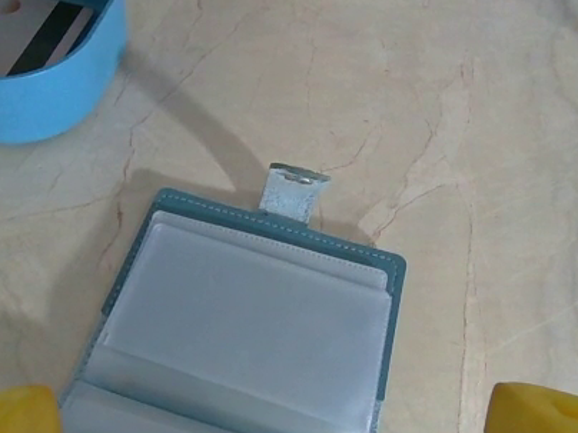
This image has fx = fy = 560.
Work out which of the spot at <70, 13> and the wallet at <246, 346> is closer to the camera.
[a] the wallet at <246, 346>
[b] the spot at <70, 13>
a

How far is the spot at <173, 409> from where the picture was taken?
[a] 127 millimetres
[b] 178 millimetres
b

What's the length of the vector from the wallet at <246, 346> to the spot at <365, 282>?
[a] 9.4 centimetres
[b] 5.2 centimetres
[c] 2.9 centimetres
b

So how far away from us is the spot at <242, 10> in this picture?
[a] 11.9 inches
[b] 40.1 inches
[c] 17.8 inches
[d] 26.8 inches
a

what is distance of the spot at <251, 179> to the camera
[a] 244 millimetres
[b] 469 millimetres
a

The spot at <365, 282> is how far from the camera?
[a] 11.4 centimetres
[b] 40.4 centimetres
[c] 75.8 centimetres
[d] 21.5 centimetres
d

